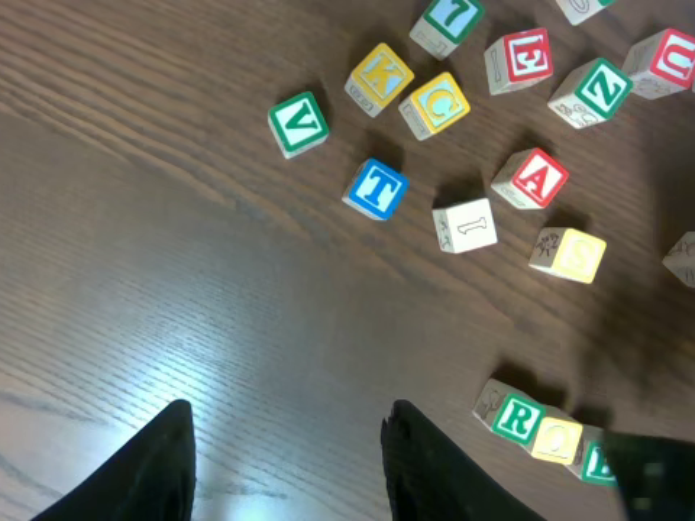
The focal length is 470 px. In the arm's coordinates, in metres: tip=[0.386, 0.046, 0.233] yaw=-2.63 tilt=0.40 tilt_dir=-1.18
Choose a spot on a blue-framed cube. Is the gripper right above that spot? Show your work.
Blue-framed cube: pixel (377, 188)
Where the gripper would land: (267, 288)
Error right in the image ≈ 0.069 m
Error up in the image ≈ 0.067 m
Image right, in the arm's axes = (cos(yaw), sin(yaw)) = (cos(-2.63), sin(-2.63)) = (-0.872, -0.490)
Image up, in the arm's axes = (-sin(yaw), cos(yaw)) = (0.490, -0.872)
Move = error right × image right + error up × image up = 0.069 × (-0.872, -0.490) + 0.067 × (0.490, -0.872) = (-0.027, -0.092) m
Target = tip + move = (0.386, 0.046) + (-0.027, -0.092) = (0.359, -0.046) m
Distance to move = √((-0.027)² + (-0.092)²) = 0.096 m
Lined up (within 0.02 m)? 0.096 ≥ 0.02, so no
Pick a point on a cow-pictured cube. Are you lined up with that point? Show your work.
Cow-pictured cube: pixel (519, 57)
Where the gripper would land: (267, 288)
Error right in the image ≈ 0.157 m
Error up in the image ≈ 0.151 m
Image right, in the arm's axes = (cos(yaw), sin(yaw)) = (cos(-2.63), sin(-2.63)) = (-0.872, -0.490)
Image up, in the arm's axes = (-sin(yaw), cos(yaw)) = (0.490, -0.872)
Move = error right × image right + error up × image up = 0.157 × (-0.872, -0.490) + 0.151 × (0.490, -0.872) = (-0.063, -0.209) m
Target = tip + move = (0.386, 0.046) + (-0.063, -0.209) = (0.323, -0.163) m
Distance to move = √((-0.063)² + (-0.209)²) = 0.218 m
Lined up (within 0.02 m)? 0.218 ≥ 0.02, so no
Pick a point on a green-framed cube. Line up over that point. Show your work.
Green-framed cube: pixel (300, 129)
Where the gripper would land: (267, 288)
Error right in the image ≈ 0.019 m
Error up in the image ≈ 0.104 m
Image right, in the arm's axes = (cos(yaw), sin(yaw)) = (cos(-2.63), sin(-2.63)) = (-0.872, -0.490)
Image up, in the arm's axes = (-sin(yaw), cos(yaw)) = (0.490, -0.872)
Move = error right × image right + error up × image up = 0.019 × (-0.872, -0.490) + 0.104 × (0.490, -0.872) = (0.034, -0.100) m
Target = tip + move = (0.386, 0.046) + (0.034, -0.100) = (0.420, -0.054) m
Distance to move = √(0.034² + (-0.100)²) = 0.106 m
Lined up already (within 0.02 m)? 0.106 ≥ 0.02, so no
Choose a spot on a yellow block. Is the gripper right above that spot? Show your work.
Yellow block: pixel (384, 74)
Where the gripper would land: (267, 288)
Error right in the image ≈ 0.071 m
Error up in the image ≈ 0.139 m
Image right, in the arm's axes = (cos(yaw), sin(yaw)) = (cos(-2.63), sin(-2.63)) = (-0.872, -0.490)
Image up, in the arm's axes = (-sin(yaw), cos(yaw)) = (0.490, -0.872)
Move = error right × image right + error up × image up = 0.071 × (-0.872, -0.490) + 0.139 × (0.490, -0.872) = (0.006, -0.156) m
Target = tip + move = (0.386, 0.046) + (0.006, -0.156) = (0.392, -0.110) m
Distance to move = √(0.006² + (-0.156)²) = 0.156 m
Lined up (within 0.02 m)? 0.156 ≥ 0.02, so no
